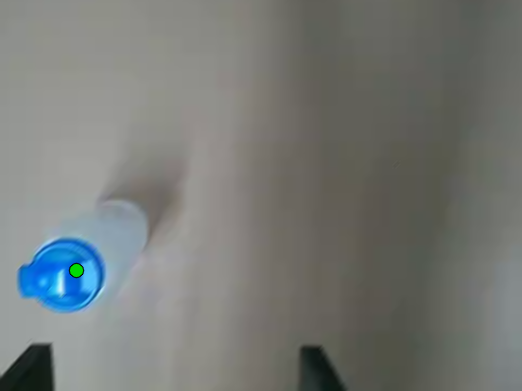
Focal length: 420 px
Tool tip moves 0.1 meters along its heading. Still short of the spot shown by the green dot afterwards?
yes

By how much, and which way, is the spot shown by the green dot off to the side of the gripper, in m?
left by 0.101 meters

